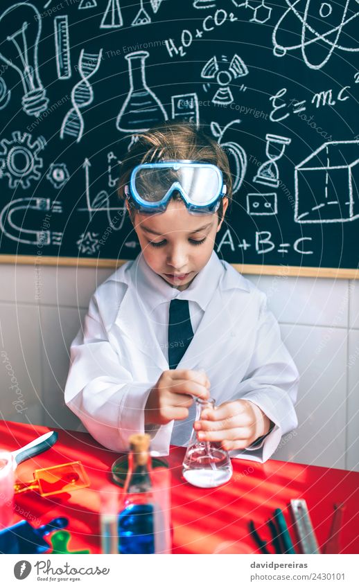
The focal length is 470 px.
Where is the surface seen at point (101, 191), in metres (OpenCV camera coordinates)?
(-0.17, -0.22, 1.03)

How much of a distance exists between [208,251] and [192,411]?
0.30 metres

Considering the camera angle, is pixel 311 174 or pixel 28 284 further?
pixel 28 284

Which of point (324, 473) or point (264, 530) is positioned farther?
point (324, 473)

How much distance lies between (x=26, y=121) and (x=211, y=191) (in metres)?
0.57

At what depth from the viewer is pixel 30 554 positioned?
1.70 feet

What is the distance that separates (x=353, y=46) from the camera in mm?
822

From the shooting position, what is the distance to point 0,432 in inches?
31.8

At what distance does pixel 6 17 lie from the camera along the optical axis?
1.07 m

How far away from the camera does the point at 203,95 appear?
0.91 meters

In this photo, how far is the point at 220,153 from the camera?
2.81 ft

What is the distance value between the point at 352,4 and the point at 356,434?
0.80 m

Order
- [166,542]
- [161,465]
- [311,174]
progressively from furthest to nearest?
[311,174]
[161,465]
[166,542]

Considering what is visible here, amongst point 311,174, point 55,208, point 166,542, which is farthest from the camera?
point 55,208

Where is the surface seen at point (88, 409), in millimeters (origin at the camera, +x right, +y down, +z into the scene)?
(-151, 191, 779)

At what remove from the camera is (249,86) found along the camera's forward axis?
34.9 inches

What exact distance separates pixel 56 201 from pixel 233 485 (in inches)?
29.4

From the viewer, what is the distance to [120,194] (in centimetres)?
93

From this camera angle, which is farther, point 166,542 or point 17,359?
point 17,359

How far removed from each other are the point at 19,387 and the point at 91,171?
607mm

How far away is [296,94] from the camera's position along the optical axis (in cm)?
86

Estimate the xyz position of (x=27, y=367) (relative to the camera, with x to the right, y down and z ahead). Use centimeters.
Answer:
(-39, 19, 121)

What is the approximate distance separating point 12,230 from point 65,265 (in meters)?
0.16
